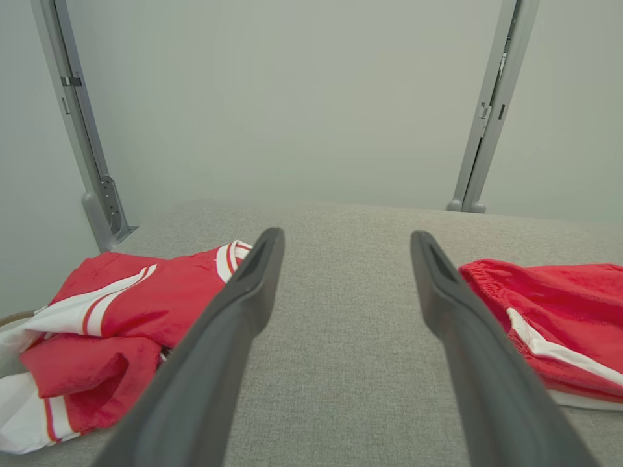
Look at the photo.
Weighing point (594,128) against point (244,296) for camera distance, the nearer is point (244,296).
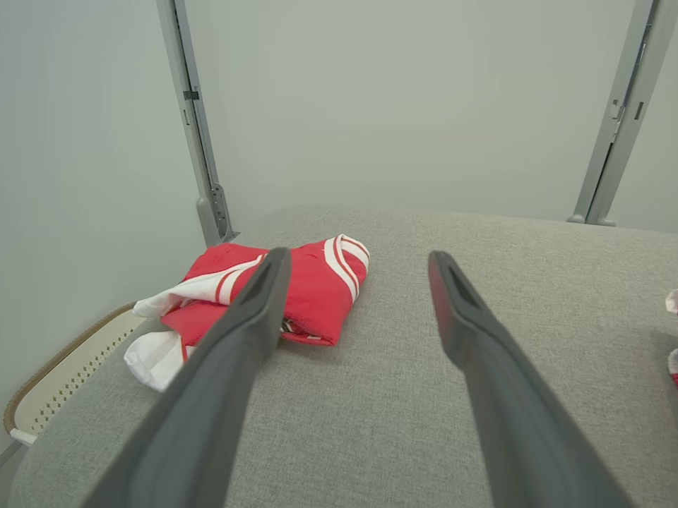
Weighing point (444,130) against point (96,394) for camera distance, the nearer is point (96,394).
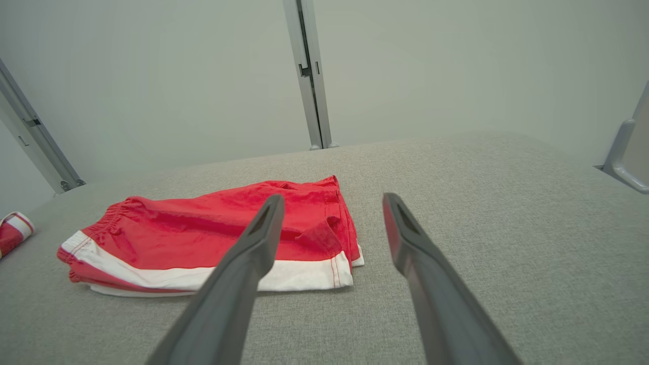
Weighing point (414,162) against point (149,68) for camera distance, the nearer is point (414,162).
